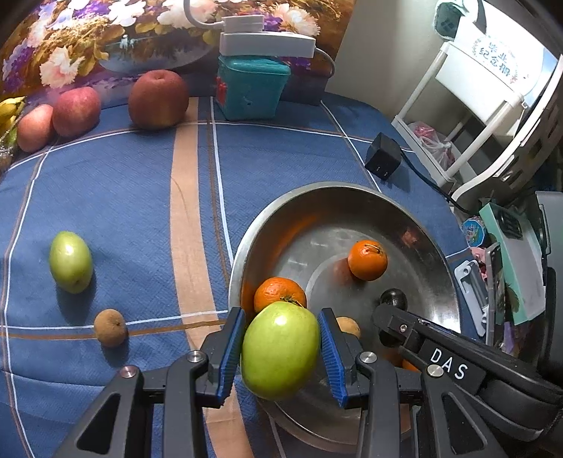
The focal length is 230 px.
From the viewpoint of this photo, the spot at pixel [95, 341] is 0.11 metres away.
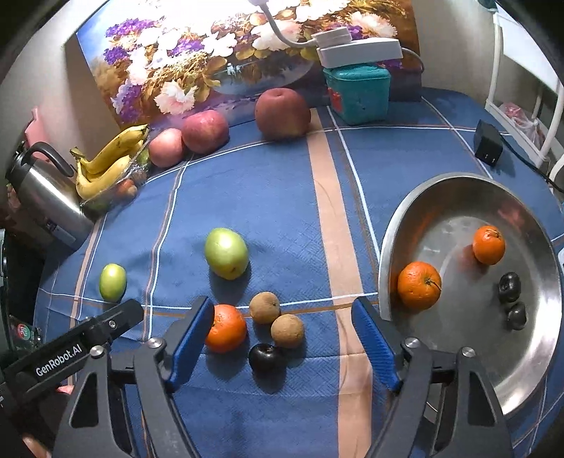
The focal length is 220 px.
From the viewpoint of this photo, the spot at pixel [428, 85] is 0.30 metres away.
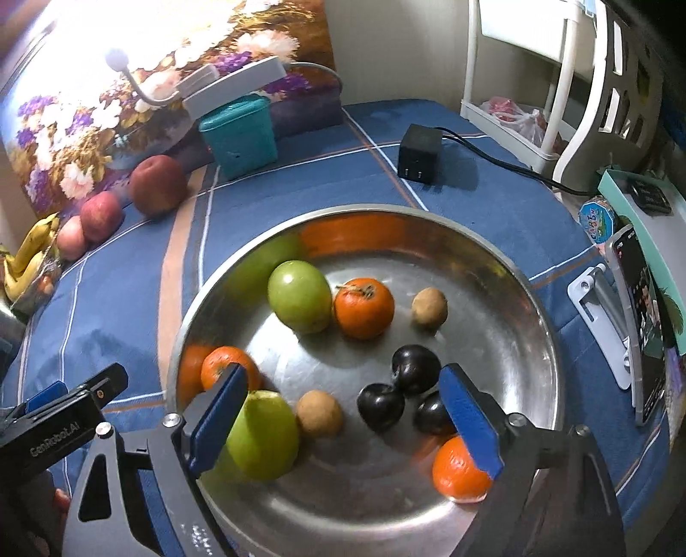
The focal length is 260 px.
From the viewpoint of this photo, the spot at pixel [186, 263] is 0.21 metres away.
